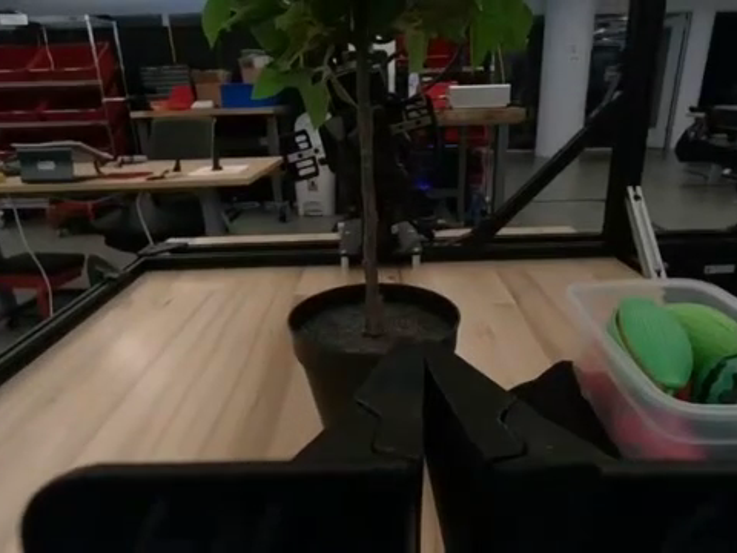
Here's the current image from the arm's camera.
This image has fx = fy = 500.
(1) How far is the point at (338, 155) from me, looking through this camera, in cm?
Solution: around 53.5 centimetres
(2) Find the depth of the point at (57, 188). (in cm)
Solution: around 215.7 centimetres
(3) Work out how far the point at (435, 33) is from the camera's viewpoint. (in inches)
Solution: around 11.4 inches
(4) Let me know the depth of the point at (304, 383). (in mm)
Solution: around 459 millimetres
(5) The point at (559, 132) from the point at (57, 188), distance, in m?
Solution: around 4.369 metres
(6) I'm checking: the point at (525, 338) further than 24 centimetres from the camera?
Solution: yes
